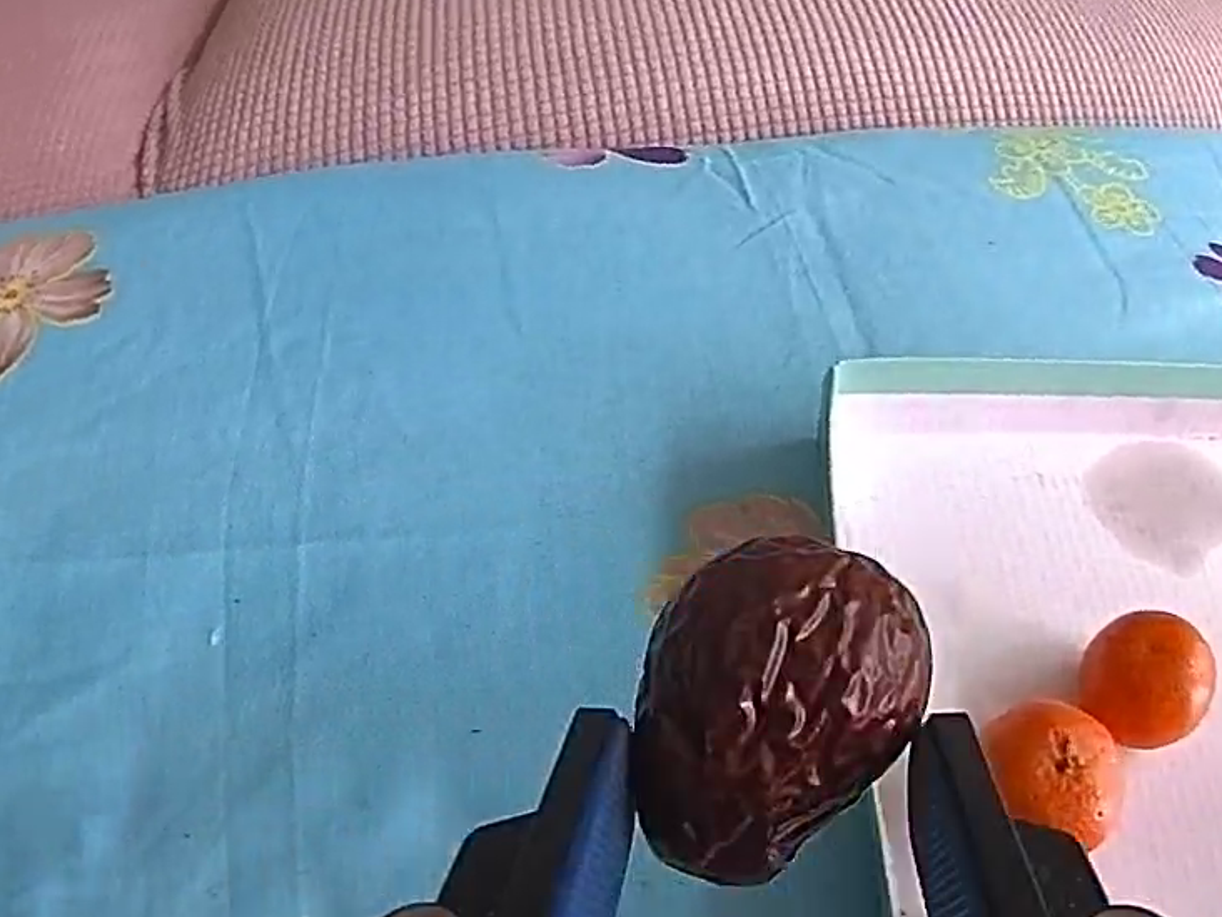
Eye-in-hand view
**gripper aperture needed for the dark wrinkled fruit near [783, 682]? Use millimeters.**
The dark wrinkled fruit near [783, 682]: about 41 millimeters.

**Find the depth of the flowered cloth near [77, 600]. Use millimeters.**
247 millimeters, roughly.

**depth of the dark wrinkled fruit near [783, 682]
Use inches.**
Around 4.4 inches.

